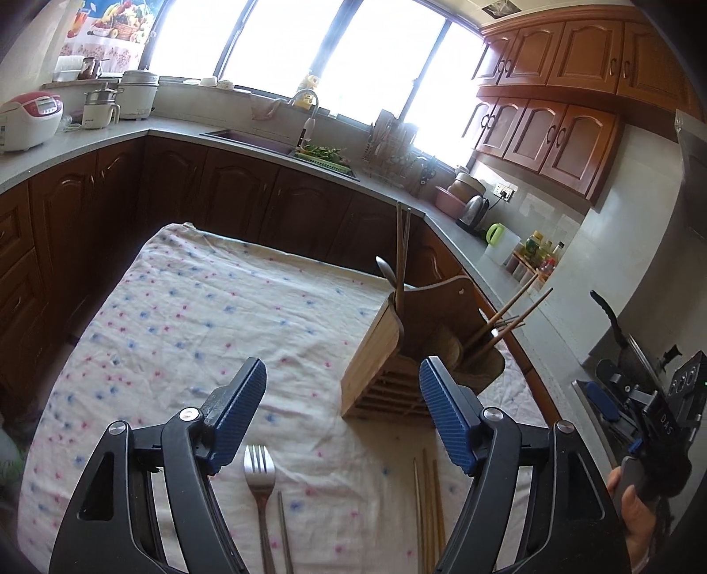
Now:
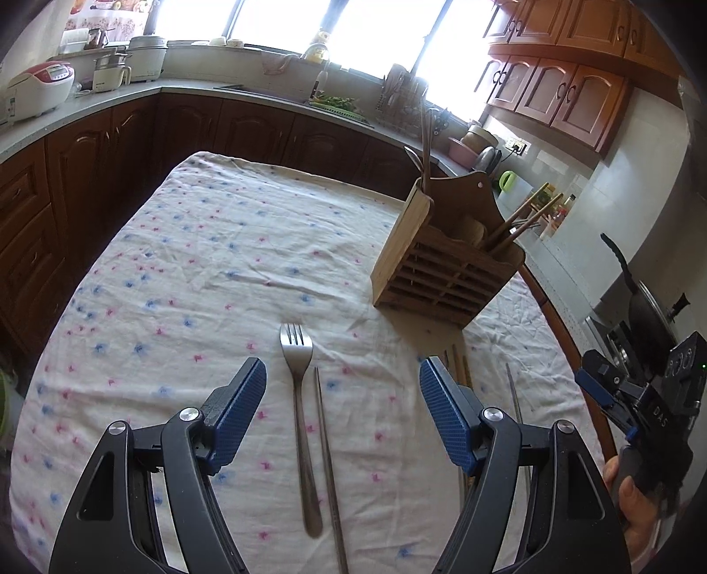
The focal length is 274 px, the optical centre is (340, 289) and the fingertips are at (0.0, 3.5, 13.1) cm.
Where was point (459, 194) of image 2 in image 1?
[437, 305]
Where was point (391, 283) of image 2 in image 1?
[359, 402]
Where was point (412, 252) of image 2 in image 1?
[381, 378]
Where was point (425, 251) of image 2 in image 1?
[394, 377]
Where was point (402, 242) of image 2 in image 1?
[371, 363]
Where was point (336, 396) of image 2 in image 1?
[299, 516]
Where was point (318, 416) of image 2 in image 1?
[281, 535]
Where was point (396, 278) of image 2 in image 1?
[363, 398]
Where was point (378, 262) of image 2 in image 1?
[348, 369]
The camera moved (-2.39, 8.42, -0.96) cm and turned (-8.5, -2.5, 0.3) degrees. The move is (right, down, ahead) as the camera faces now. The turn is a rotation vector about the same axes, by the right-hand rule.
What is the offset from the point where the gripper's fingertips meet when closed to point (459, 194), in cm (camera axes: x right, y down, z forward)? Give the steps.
Same point in image 1: (437, 305)
Lens distortion: too large to triangulate
Estimated depth ≈ 28.1 cm
Right of the camera ≈ 13.8 cm
Down from the camera ≈ -11.0 cm
From the fingertips = (right, down, depth) - fingertips = (13.8, -11.0, 28.1) - (0.0, 3.5, 13.1) = (13.8, -14.5, 15.0) cm
Between the fingers? no
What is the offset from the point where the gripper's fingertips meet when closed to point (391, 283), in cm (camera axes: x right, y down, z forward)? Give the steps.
Same point in image 1: (359, 402)
Lens distortion: too large to triangulate
Estimated depth ≈ 29.4 cm
Right of the camera = (x - centre x) * depth / focal length = (391 - 340) * 29.4 / 274 = 5.5 cm
Down from the camera = (y - centre y) * depth / focal length = (283 - 289) * 29.4 / 274 = -0.6 cm
From the fingertips = (right, down, depth) - fingertips = (5.5, -0.6, 29.4) - (0.0, 3.5, 13.1) = (5.5, -4.1, 16.3) cm
Between the fingers? no
